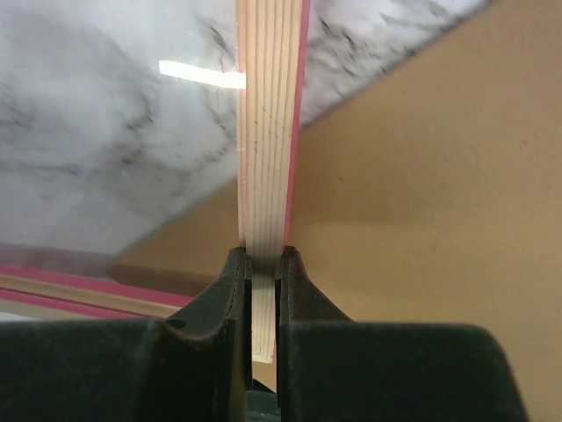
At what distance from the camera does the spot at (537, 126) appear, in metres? 0.131 metres
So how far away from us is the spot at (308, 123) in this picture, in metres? 0.140 metres
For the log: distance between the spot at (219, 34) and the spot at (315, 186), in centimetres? 7.2 centimetres
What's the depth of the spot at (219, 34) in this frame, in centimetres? 12.5 centimetres
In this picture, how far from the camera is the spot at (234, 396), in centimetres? 6.4 centimetres
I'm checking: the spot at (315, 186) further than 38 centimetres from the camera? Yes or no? no
